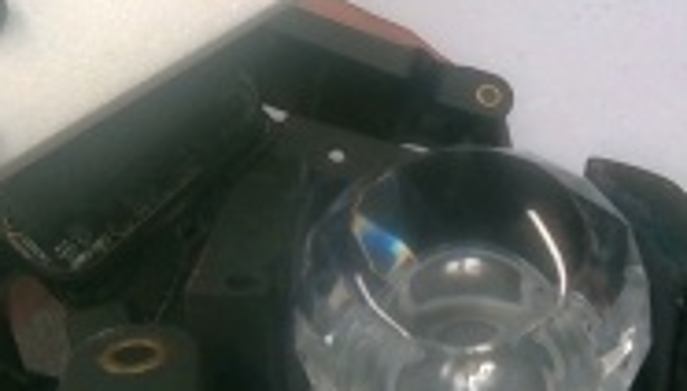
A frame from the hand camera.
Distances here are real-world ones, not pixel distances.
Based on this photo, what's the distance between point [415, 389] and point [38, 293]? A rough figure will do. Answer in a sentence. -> A straight line from point [415, 389] to point [38, 293] would be 9 cm long.
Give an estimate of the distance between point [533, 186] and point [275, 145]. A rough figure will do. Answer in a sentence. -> The actual distance between point [533, 186] and point [275, 145] is close to 7 cm.
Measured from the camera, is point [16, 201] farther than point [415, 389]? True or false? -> True.
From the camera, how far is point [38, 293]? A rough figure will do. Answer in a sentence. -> The distance from the camera to point [38, 293] is 14 cm.
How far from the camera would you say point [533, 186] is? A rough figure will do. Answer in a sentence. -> The distance from the camera to point [533, 186] is 8 cm.
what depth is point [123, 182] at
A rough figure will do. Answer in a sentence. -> The picture puts point [123, 182] at a depth of 13 cm.
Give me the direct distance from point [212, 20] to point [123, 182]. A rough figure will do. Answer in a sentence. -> Going straight from point [212, 20] to point [123, 182] covers 5 cm.
